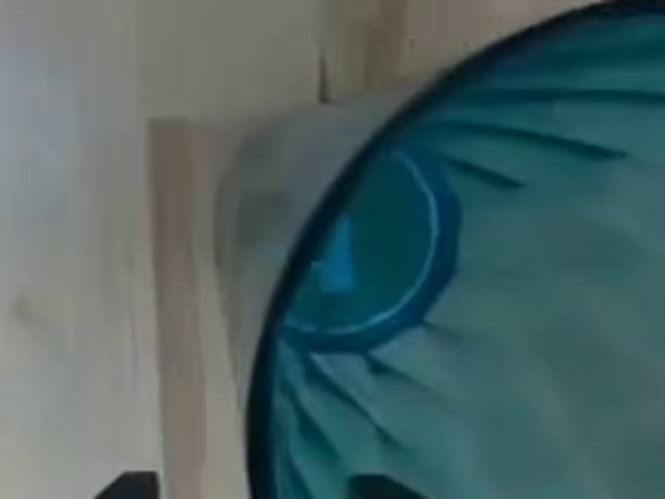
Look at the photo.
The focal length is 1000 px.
### Could you work out the distance between point [404, 16] and point [90, 383]?
a. 0.081 metres
b. 0.119 metres
c. 0.174 metres
b.

### Could you work out the distance between point [16, 306] and point [334, 337]?
a. 0.043 metres
b. 0.079 metres
c. 0.023 metres
b.

### Could you work out the distance between point [192, 491] and point [78, 291]?
a. 0.060 metres
b. 0.022 metres
c. 0.031 metres
d. 0.043 metres
a.

### How far is point [404, 16] from where the picture was taken?
a. 0.256 metres
b. 0.134 metres
a.

### How far is point [217, 177] from where the picture was taken?
a. 0.355 metres
b. 0.250 metres
b.

### How far is point [16, 306] from me, looking through this camera?
a. 1.126 metres
b. 0.522 metres
c. 0.242 metres
d. 0.112 metres
c.

### At what distance from the camera does point [192, 491] appear?
a. 0.054 metres
b. 0.117 metres
c. 0.257 metres
c.

